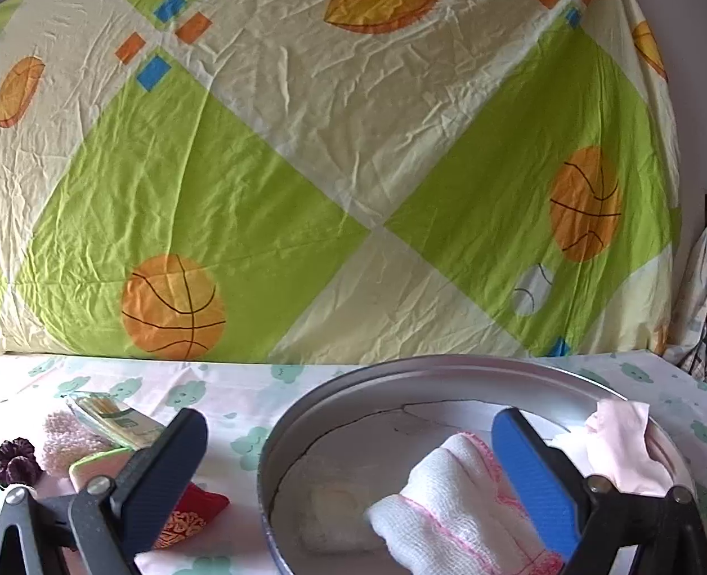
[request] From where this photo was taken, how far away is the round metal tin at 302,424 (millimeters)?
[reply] 229 millimeters
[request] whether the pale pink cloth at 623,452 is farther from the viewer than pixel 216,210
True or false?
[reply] False
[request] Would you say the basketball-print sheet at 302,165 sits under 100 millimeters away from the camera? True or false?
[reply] False
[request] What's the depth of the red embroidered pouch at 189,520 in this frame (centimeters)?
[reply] 15.3 centimeters
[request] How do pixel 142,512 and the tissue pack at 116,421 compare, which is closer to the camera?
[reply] Pixel 142,512
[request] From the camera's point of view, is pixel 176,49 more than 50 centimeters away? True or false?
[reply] False
